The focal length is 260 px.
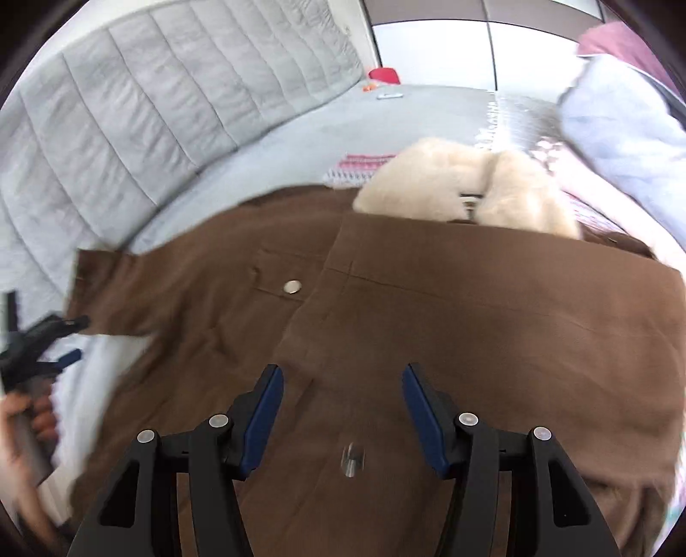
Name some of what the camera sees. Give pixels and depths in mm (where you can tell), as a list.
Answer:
- cream fleece collar (422, 180): 286 mm
- pale grey cover (300, 142): 549 mm
- brown sleeve (111, 291)
- grey quilted headboard (128, 107)
- silver snap button (293, 286): 237 mm

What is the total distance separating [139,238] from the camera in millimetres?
425

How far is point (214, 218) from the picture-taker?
34.7 cm

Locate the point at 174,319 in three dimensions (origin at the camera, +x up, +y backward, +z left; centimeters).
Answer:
(-2.6, -25.8, 19.1)

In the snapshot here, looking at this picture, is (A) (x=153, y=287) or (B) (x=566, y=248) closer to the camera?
(B) (x=566, y=248)

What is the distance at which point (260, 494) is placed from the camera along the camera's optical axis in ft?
0.446

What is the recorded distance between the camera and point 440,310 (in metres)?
0.183

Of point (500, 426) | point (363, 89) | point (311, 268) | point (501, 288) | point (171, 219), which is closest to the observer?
point (500, 426)

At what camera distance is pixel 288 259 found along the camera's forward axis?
10.25 inches

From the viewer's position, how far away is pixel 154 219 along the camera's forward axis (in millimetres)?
458

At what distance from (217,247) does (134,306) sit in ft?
0.486

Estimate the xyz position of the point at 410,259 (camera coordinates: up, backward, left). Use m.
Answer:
(0.031, -0.218, -0.057)

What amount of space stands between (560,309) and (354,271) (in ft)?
0.571

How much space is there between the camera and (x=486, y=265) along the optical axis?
0.635 feet

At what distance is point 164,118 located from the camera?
16.04 inches

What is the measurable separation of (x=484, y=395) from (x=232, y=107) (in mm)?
802

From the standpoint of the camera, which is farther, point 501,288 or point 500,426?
point 501,288

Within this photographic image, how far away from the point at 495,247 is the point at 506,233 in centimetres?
2.3
